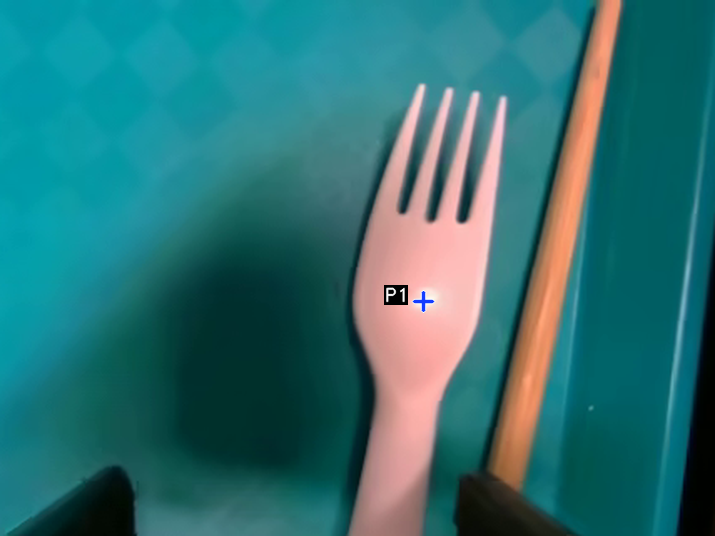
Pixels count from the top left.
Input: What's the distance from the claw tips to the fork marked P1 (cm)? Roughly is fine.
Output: approximately 4 cm
